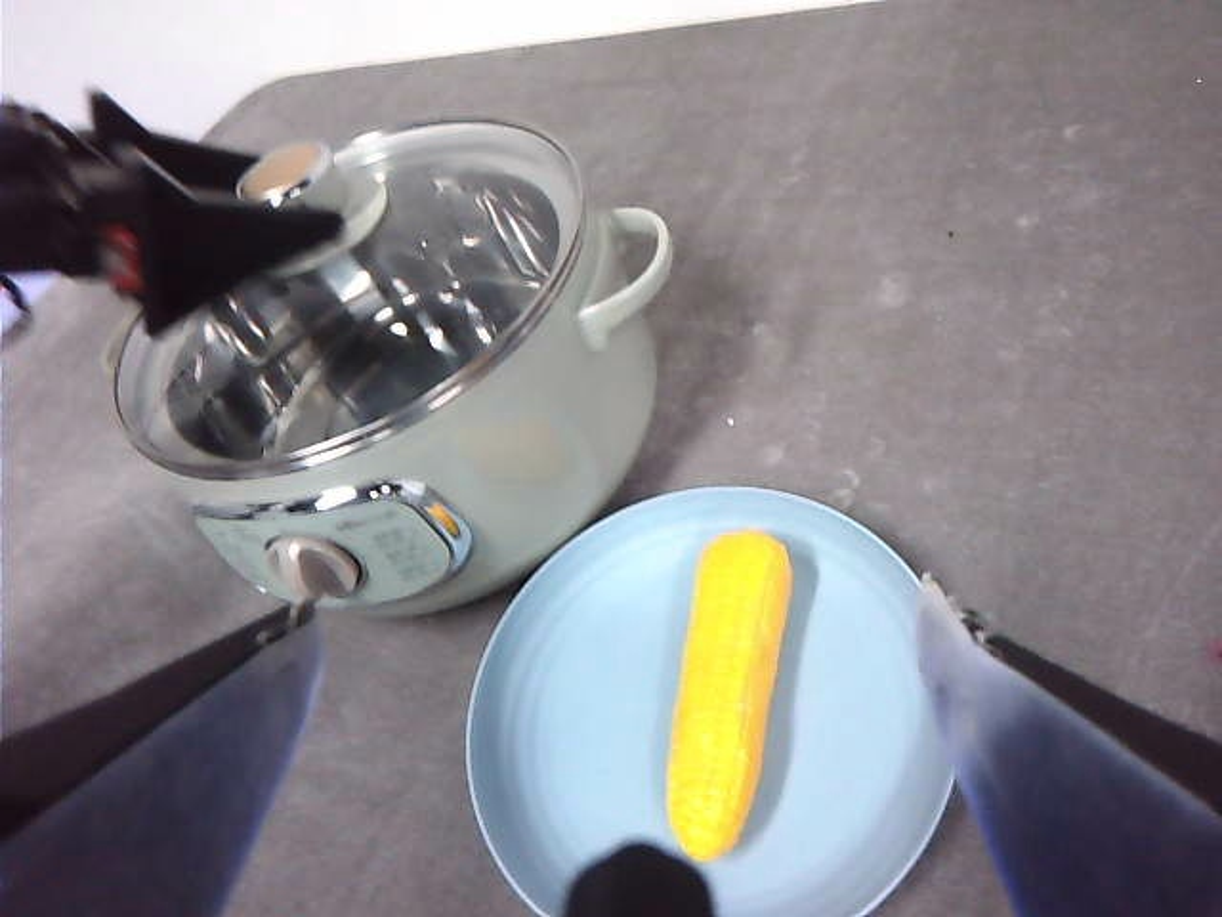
[INFO] real length of the corn: 5 in
[INFO] the corn camera depth: 13 in
